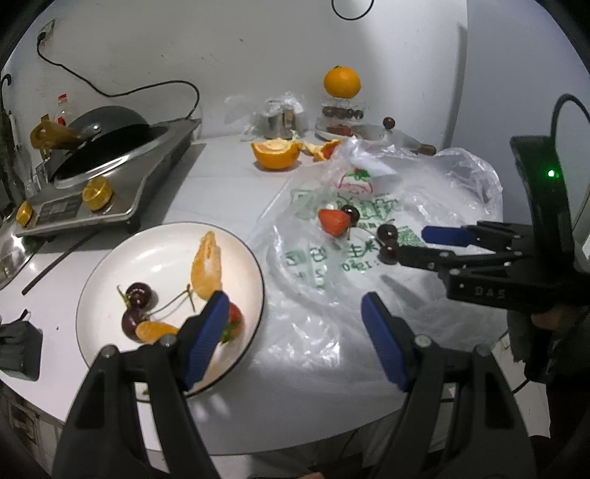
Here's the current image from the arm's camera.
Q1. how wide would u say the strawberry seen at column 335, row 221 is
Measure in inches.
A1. 1.4 inches

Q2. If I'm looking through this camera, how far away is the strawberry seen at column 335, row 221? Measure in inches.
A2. 9.8 inches

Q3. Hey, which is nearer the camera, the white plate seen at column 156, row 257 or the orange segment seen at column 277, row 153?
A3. the white plate

